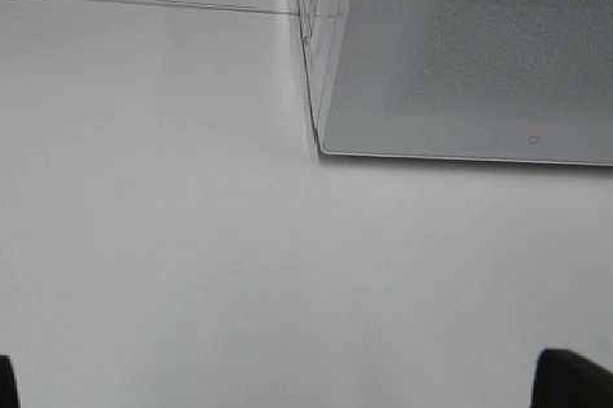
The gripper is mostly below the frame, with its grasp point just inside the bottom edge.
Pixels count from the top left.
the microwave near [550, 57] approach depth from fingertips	38.1 cm
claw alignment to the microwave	20.6 cm right / 2.5 cm up
